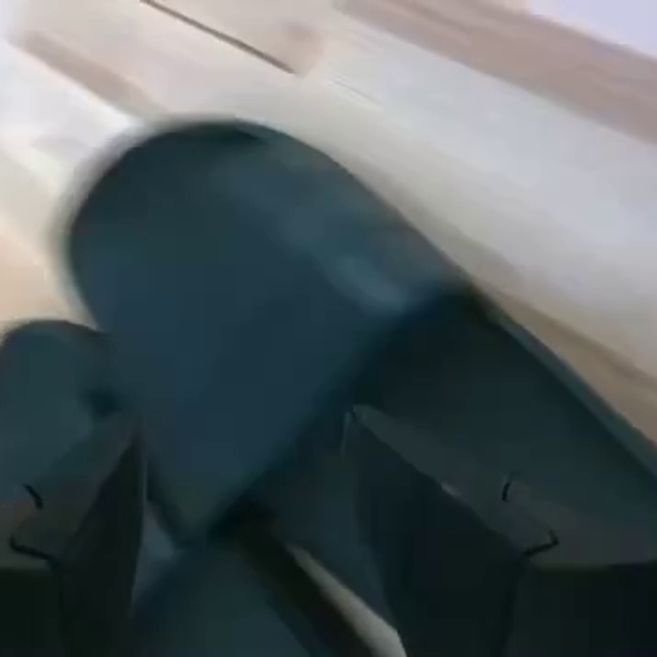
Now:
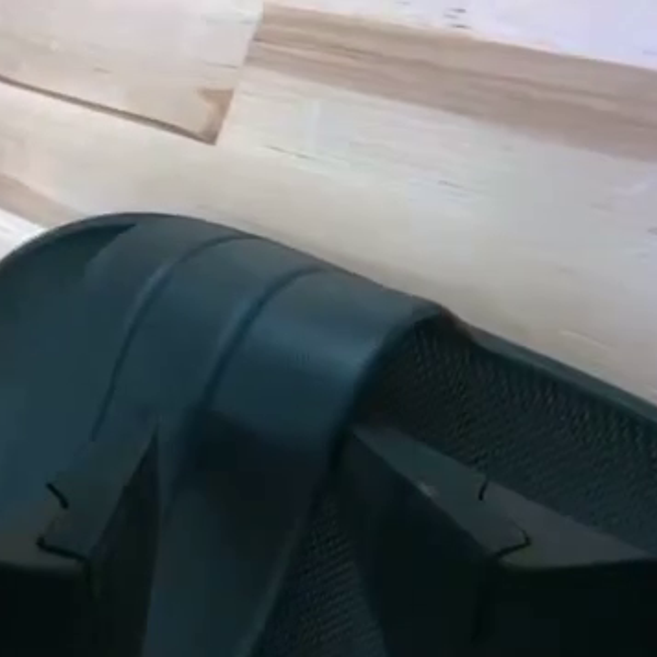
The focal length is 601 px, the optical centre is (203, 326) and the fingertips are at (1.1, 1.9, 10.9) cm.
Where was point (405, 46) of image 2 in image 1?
[473, 13]
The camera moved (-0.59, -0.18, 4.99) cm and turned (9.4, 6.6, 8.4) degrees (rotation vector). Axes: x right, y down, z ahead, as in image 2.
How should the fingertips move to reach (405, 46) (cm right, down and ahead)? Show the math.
In image 1: (473, 13)
Lens distortion: small
With the camera's turn undone = (473, 13) rotated by (-9.4, -6.6, -8.4) degrees = (342, 112)
Disparity in y = 112 - 46 = 66 px
Pixels from centre = 112 - 326 = -214 px
Depth = (focal length × move down - pixels from centre × move ahead) / disparity = (601 × (-0.18) - (-214) × 4.99) / 66 = (-108.18 - (-1067.86)) / 66 = 959.68 / 66 = 14.5 cm
Right of the camera = (x - centre x) × depth / focal length = (405 - 203) × 14.5 / 601 = 4.9 cm
Down from the camera = (y - centre y) × depth / focal length = (46 - 326) × 14.5 / 601 = -6.8 cm
From the fingertips = (right, down, depth) - fingertips = (4.9, -6.8, 14.5) - (1.1, 1.9, 10.9) = (3.8, -8.7, 3.6) cm
Would closing now pinch that exact spot? no
